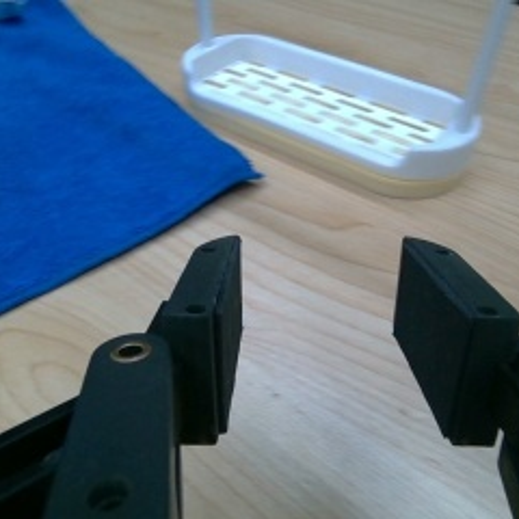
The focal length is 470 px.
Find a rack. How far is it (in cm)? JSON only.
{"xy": [334, 102], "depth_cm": 25.7}
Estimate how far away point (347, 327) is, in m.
0.170
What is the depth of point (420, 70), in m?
0.316
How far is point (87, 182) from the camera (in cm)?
22.3
